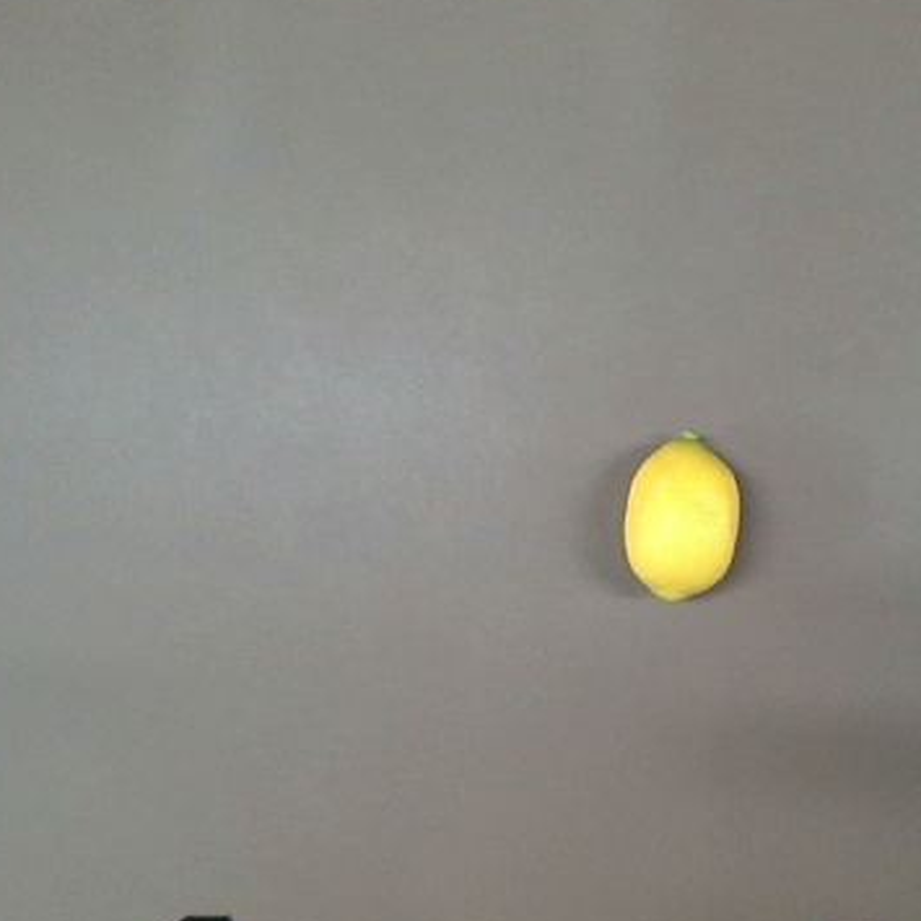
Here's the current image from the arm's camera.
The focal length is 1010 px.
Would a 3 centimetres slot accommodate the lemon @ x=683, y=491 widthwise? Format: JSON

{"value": false}

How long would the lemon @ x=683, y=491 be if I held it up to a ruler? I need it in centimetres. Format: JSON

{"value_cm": 9.1}

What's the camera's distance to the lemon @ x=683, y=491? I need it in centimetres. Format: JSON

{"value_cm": 53.8}

